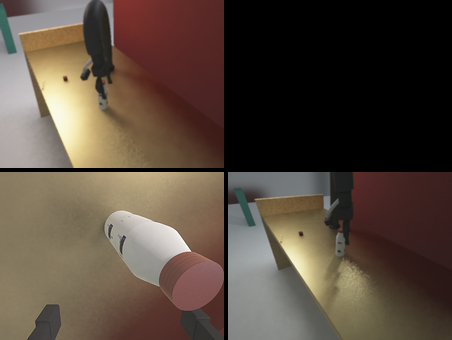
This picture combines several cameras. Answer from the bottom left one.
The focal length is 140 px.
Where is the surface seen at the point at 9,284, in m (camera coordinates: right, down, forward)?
(-0.142, 0.040, 0.201)

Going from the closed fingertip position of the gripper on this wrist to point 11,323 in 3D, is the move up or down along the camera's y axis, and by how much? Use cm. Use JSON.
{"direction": "down", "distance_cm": 6.3}

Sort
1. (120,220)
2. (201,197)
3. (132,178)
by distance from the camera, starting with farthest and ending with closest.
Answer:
(201,197)
(132,178)
(120,220)

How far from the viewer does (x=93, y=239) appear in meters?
0.20

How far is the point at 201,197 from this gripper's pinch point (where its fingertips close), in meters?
0.21

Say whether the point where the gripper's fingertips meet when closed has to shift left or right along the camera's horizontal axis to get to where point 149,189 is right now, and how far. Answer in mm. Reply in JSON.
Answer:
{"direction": "right", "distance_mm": 42}

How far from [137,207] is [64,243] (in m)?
0.11

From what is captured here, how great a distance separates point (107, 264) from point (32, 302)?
5.03 inches

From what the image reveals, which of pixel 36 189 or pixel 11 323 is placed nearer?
pixel 36 189

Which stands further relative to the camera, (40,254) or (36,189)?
(40,254)

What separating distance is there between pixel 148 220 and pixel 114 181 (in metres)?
0.09

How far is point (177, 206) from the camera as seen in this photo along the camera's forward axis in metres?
0.21

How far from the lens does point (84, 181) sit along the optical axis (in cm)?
17.2

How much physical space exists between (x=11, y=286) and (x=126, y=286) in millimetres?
170

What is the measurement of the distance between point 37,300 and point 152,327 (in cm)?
23.0

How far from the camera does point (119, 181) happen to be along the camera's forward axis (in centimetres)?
18.1

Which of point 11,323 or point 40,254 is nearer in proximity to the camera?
point 40,254

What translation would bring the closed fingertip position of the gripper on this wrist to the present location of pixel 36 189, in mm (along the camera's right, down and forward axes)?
(-93, -117, 61)

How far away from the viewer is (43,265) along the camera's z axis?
20.1 cm

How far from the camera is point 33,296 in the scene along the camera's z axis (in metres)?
0.22

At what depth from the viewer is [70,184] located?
0.17 meters

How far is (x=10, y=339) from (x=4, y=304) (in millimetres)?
71

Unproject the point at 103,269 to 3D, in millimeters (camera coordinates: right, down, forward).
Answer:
(-12, 21, 224)

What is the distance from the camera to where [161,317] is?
29.9 centimetres

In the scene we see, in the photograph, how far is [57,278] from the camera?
21.3cm

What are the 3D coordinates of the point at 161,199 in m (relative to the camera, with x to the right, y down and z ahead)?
(0.068, -0.079, 0.201)

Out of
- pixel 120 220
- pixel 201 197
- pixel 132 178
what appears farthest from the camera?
pixel 201 197
